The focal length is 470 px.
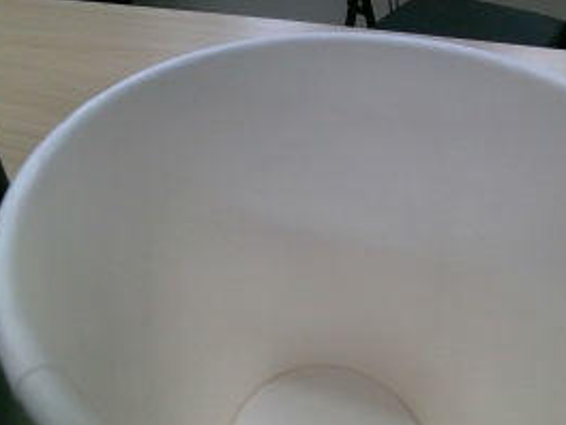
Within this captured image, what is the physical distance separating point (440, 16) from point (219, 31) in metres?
0.797

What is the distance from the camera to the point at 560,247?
0.083m

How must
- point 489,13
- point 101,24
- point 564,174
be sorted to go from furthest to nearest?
point 489,13 > point 101,24 > point 564,174

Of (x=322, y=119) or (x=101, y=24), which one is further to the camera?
(x=101, y=24)

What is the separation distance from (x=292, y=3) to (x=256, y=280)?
1589 millimetres

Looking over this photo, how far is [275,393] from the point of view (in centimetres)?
13.0

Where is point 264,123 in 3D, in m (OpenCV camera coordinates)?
(-0.004, -0.019, 0.098)

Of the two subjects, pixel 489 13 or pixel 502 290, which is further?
pixel 489 13

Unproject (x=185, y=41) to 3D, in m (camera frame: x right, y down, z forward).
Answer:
(-0.079, -0.138, 0.376)

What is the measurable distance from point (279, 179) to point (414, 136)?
30 mm

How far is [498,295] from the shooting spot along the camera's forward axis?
94 millimetres

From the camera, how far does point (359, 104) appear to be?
9.7 centimetres

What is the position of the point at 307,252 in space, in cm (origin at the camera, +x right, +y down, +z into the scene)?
(0.6, 0.9, 11.1)

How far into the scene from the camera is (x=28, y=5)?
1.532 ft

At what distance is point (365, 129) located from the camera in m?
0.099

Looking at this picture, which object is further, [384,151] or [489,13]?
[489,13]

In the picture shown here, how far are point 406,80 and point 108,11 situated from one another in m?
0.432

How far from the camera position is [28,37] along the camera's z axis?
39.8cm

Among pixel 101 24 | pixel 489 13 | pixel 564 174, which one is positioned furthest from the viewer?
pixel 489 13

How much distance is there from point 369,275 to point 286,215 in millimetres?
25

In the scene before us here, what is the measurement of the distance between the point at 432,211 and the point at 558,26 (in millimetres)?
1094

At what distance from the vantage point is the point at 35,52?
1.225ft

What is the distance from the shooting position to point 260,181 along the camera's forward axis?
102 millimetres
